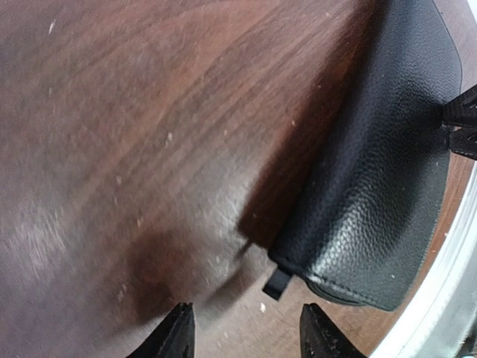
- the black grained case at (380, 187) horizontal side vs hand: right
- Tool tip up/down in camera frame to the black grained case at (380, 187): up
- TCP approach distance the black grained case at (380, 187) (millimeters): 27
